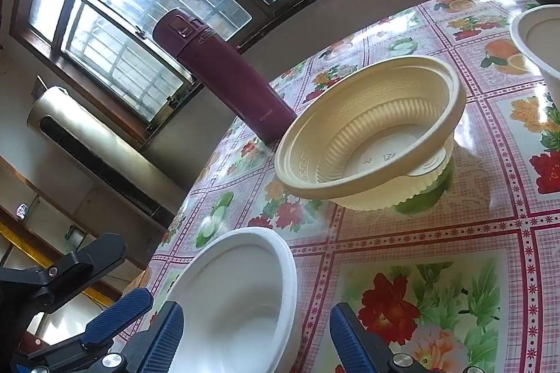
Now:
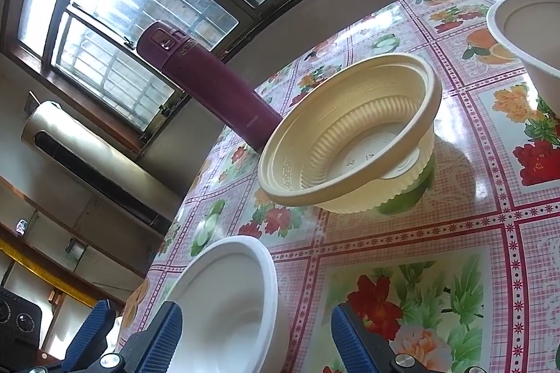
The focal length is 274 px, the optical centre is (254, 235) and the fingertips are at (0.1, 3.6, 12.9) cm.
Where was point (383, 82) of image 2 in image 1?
[403, 83]
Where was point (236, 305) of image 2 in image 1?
[245, 300]
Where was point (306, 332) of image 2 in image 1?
[318, 329]
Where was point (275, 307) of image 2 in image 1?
[294, 300]
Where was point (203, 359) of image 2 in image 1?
[208, 355]
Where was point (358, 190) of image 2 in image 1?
[376, 188]
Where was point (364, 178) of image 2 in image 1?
[383, 176]
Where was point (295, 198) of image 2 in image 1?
[313, 191]
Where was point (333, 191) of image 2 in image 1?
[350, 188]
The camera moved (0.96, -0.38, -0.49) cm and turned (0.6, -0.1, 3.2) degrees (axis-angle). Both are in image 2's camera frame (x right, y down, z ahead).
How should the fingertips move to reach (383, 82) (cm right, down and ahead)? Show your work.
In image 1: (403, 83)
Lens distortion: too large to triangulate
Depth ~ 17.0 cm
Right of the camera ~ 10.0 cm
Down from the camera ~ -11.8 cm
From the fingertips = (right, down, depth) - fingertips = (10.0, -11.8, 17.0) - (0.1, 3.6, 12.9) = (9.9, -15.4, 4.1) cm
Between the fingers? no
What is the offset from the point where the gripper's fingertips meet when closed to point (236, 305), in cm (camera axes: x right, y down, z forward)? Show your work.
In image 1: (245, 300)
Lens distortion: too large to triangulate
Depth ~ 19.6 cm
Right of the camera ~ -1.3 cm
Down from the camera ~ 5.2 cm
From the fingertips = (right, down, depth) - fingertips = (-1.3, 5.2, 19.6) - (0.1, 3.6, 12.9) = (-1.4, 1.6, 6.7) cm
Between the fingers? no
